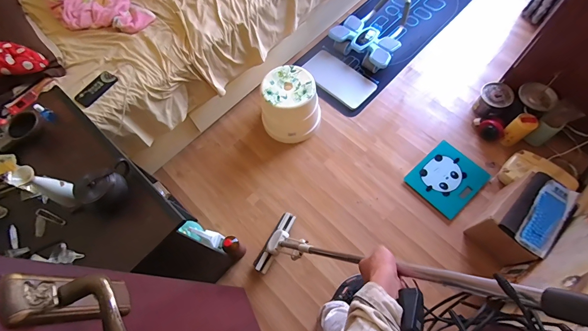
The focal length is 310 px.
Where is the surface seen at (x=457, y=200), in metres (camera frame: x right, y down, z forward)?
(0.685, 0.148, 1.276)

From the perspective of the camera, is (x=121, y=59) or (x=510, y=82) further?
(x=510, y=82)

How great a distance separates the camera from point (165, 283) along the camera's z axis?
585mm

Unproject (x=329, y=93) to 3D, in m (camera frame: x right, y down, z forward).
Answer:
(0.176, -0.353, 1.506)

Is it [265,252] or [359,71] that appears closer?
[265,252]

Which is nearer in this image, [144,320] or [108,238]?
[144,320]

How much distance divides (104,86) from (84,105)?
0.098 meters

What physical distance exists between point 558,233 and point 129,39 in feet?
5.597

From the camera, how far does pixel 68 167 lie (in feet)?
2.534

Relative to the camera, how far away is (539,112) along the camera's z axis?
1.223 meters

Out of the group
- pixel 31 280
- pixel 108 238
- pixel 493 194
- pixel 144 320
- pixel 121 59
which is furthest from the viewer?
pixel 493 194

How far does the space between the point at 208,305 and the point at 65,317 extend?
18.39 inches

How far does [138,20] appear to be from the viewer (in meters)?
1.241

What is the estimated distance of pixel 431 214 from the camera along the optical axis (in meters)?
1.267

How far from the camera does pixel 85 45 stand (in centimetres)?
121.6

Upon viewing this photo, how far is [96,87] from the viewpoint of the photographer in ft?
3.606

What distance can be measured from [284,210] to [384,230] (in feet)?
1.375

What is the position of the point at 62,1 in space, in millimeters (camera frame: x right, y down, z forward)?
(-943, -667, 1242)

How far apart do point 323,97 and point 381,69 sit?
1.082ft

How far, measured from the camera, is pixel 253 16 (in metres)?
1.274

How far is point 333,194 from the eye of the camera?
1317 millimetres

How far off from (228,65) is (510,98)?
123.1 centimetres

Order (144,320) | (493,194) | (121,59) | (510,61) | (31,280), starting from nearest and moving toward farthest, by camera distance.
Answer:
(31,280) → (144,320) → (121,59) → (493,194) → (510,61)
